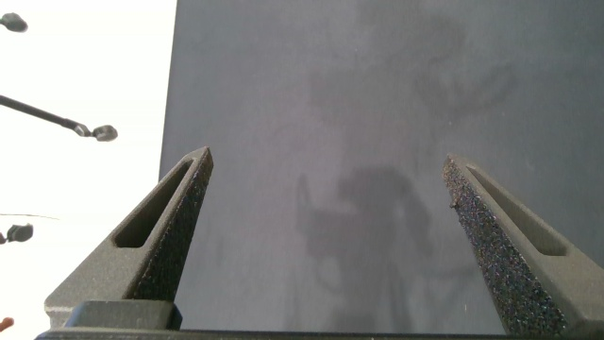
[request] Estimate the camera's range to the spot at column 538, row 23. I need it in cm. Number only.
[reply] 27.4
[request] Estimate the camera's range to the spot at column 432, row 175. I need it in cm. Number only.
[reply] 29.6
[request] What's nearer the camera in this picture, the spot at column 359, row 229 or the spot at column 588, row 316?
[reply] spot at column 588, row 316
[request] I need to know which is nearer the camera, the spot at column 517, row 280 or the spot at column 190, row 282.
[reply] spot at column 517, row 280
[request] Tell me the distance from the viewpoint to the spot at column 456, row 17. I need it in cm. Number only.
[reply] 29.0
